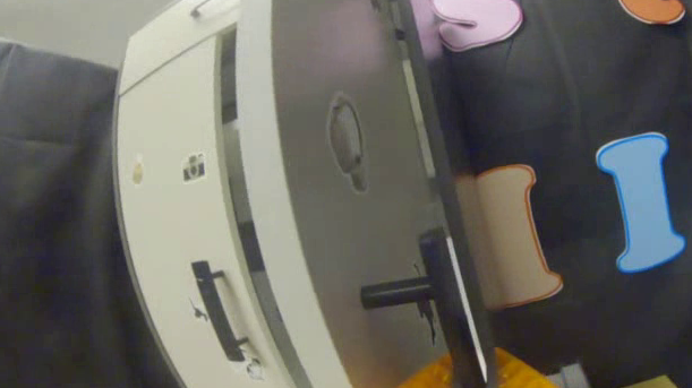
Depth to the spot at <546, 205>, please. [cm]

61.0 cm

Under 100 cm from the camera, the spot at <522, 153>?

Yes

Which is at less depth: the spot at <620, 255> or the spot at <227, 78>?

The spot at <227, 78>

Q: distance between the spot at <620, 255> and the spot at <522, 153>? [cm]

31.5 cm

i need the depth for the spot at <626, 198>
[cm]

54.2 cm

